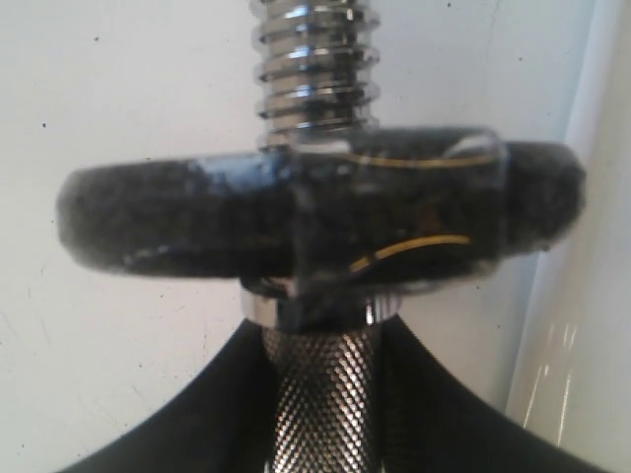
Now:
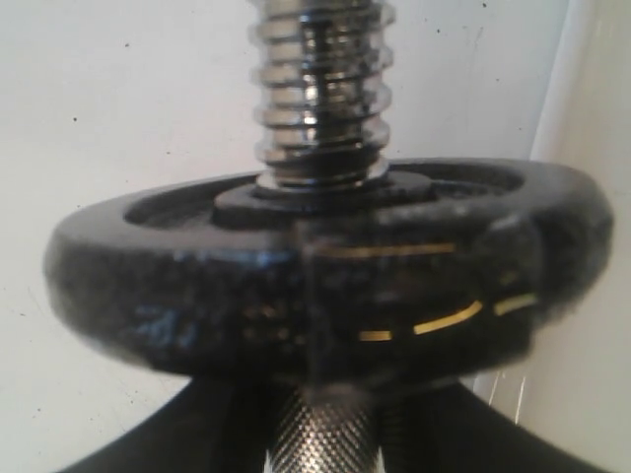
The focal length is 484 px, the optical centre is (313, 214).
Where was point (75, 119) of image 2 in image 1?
[44, 125]
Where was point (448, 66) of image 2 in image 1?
[462, 42]
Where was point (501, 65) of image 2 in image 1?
[524, 38]
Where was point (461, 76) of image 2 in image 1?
[478, 53]
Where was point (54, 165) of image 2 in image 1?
[25, 176]
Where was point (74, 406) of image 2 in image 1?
[63, 438]
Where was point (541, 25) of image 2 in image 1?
out of view
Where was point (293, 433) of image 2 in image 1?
moved
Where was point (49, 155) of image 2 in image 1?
[19, 165]
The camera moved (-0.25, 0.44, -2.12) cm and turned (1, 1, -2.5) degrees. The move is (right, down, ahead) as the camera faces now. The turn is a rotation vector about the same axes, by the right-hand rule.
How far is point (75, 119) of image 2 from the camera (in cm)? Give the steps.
Match in image 1: (44, 125)
Lens distortion: small
With the camera's turn undone = (44, 125) rotated by (-1, -1, 2.5) degrees = (38, 121)
Disparity in x = 38 − 75 = -37 px
Pixels from centre = 38 − 313 = -275 px
Depth = (focal length × move right − pixels from centre × move ahead) ÷ disparity = (484 × (-0.25) − (-275) × (-2.12)) ÷ (-37) = (-121 − 583) ÷ (-37) = -704 ÷ (-37) = 19.0 cm
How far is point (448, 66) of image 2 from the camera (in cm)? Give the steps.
Match in image 1: (462, 42)
Lens distortion: small
With the camera's turn undone = (462, 42) rotated by (-1, -1, 2.5) degrees = (459, 59)
Disparity in x = 459 − 448 = 11 px
Pixels from centre = 459 − 313 = 146 px
Depth = (focal length × move right − pixels from centre × move ahead) ÷ disparity = (484 × (-0.25) − 146 × (-2.12)) ÷ 11 = (-121 − (-309.52)) ÷ 11 = 188.52 ÷ 11 = 17.1 cm
